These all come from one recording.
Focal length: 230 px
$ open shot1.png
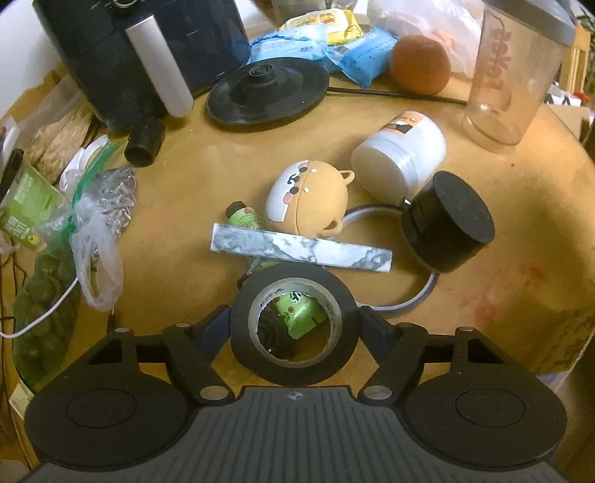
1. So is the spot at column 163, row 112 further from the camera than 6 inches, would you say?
yes
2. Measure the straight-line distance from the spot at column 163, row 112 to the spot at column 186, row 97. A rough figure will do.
around 3 inches
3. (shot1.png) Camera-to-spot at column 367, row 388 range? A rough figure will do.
around 2 inches
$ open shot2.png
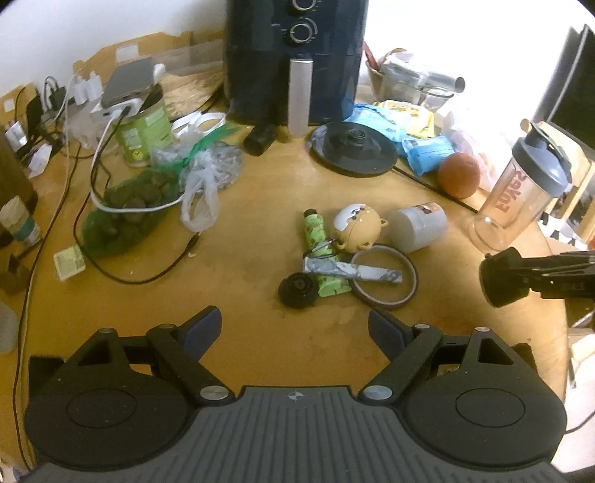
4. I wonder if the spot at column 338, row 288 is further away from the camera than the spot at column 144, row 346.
yes
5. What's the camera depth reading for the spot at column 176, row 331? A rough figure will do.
around 3 inches
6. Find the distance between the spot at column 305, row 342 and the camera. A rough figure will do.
around 7 inches
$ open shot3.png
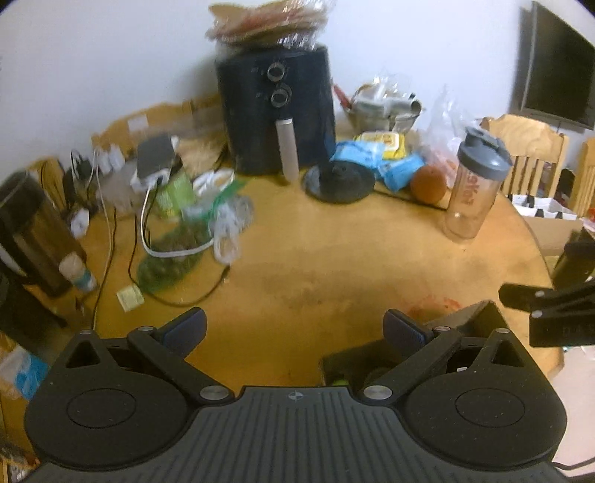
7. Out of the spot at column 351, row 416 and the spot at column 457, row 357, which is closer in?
the spot at column 351, row 416
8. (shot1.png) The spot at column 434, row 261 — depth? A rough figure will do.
around 5 inches
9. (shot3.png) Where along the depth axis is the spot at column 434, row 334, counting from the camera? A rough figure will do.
around 3 inches
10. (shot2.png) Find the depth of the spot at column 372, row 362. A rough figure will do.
around 7 inches
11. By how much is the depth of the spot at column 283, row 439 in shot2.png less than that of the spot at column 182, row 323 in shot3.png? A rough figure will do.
2 inches
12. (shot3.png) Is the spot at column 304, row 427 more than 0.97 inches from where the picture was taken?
yes
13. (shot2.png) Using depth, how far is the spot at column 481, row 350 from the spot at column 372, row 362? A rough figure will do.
around 5 inches
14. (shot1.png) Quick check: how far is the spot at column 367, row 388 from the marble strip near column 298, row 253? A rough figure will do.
around 4 inches
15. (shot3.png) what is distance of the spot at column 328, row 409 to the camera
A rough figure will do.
around 2 inches
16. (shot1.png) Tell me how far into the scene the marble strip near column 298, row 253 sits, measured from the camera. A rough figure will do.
around 5 inches
